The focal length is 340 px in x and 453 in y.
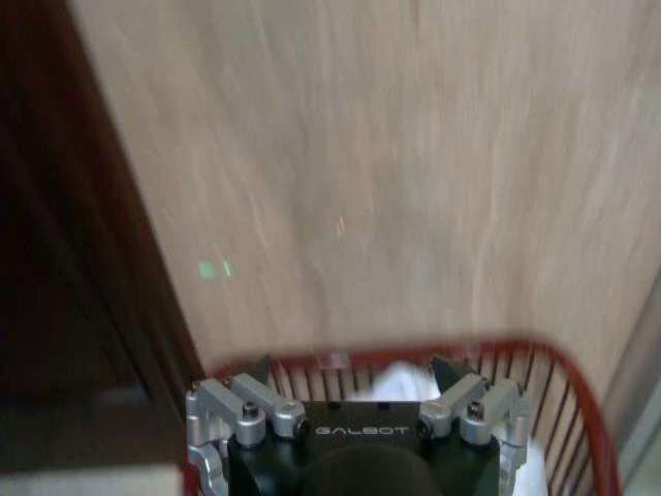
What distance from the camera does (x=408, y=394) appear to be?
13.62 inches

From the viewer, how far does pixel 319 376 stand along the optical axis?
36.1cm

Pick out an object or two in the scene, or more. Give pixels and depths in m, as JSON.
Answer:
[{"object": "towel", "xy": [398, 381], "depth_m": 0.353}]

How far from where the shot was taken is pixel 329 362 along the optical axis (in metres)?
0.360

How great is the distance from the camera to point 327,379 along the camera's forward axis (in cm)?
36.1

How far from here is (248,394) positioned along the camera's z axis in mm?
147
